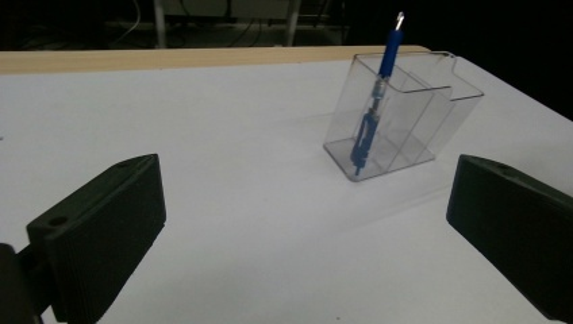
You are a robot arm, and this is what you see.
Q: will need to grip the holder near [412, 115], how wide is it
I need it in inches.
A: 6.4 inches
Q: Find the real distance, not the image one, between the pen near [375, 101] and the holder near [412, 115]. I need it in inches.
A: 1.4 inches
Q: What is the distance between the camera and the pen near [375, 101], in inches?
A: 9.3 inches
